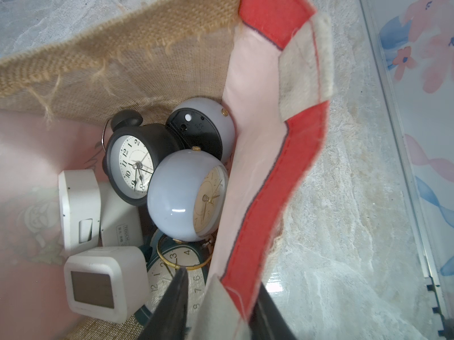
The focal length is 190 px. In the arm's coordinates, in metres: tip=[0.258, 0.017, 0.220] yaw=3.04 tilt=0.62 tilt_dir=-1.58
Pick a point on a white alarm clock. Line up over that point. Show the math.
White alarm clock: pixel (189, 182)
Spot straight below the gripper: (223, 278)
Gap right in the picture ≈ -0.035 m
Gap up in the picture ≈ 0.051 m
Picture right, in the arm's axes = (cos(yaw), sin(yaw)) = (cos(3.04), sin(3.04)) = (-0.995, 0.101)
Picture up, in the arm's axes = (-sin(yaw), cos(yaw)) = (-0.101, -0.995)
Move = gap right · picture right + gap up · picture up = -0.035 · (-0.995, 0.101) + 0.051 · (-0.101, -0.995) = (0.030, -0.054) m
New position = tip + move = (0.258, 0.017) + (0.030, -0.054) = (0.288, -0.037) m
Distance to move = √(0.030² + (-0.054)²) = 0.062 m
Already lined up (within 0.02 m)? 0.062 ≥ 0.02, so no
